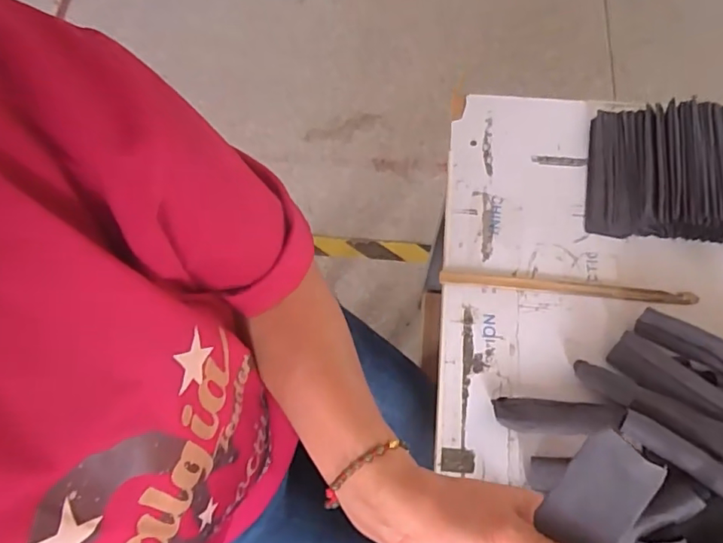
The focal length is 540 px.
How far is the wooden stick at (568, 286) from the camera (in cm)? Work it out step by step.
Opposite edges: (439, 275), (698, 299)
Real span ≈ 28.1 cm
Span in the image = √((698 - 439)² + (299 - 275)²) = 260 px
Depth = focal length · real span / span in the image = 540 · 28.1 / 260 = 58.4 cm
